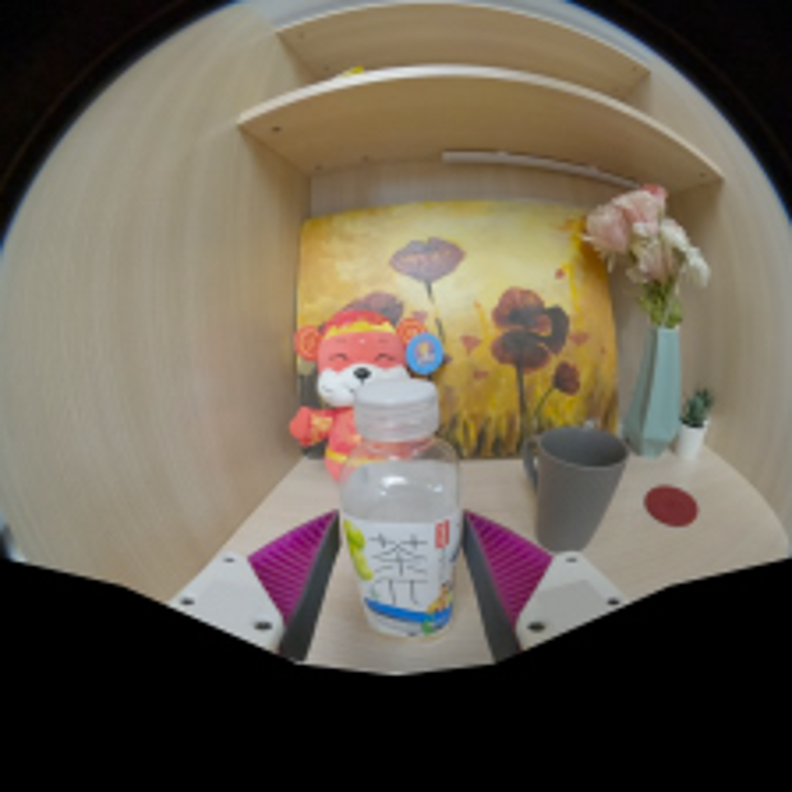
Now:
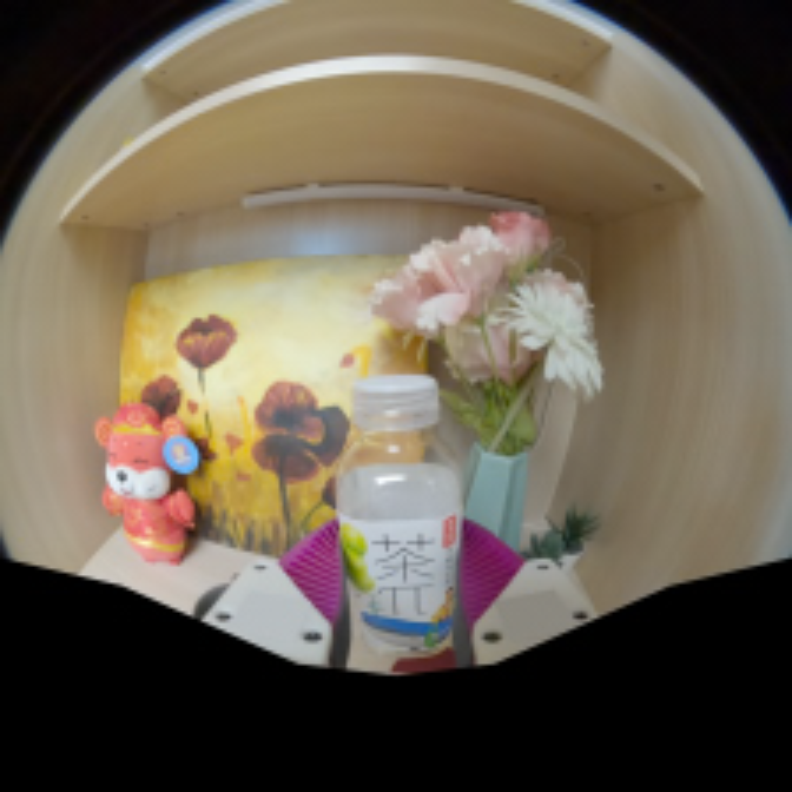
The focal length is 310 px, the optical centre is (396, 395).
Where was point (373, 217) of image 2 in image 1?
[541, 181]
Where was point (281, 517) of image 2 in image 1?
[517, 409]
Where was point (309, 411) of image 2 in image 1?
[539, 311]
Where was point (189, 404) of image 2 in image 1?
[415, 314]
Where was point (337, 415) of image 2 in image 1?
[559, 313]
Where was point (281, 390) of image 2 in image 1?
[513, 295]
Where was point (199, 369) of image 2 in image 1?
[426, 282]
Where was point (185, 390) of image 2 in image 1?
[408, 302]
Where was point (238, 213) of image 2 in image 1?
[426, 166]
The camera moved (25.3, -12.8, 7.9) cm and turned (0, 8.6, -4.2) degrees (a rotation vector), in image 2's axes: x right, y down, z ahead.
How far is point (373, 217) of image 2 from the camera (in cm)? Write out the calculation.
In image 1: (541, 181)
Lens distortion: too large to triangulate
Depth ≈ 36.2 cm
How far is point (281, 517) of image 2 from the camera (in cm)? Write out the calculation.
In image 1: (517, 409)
Lens distortion: too large to triangulate
Depth ≈ 35.7 cm
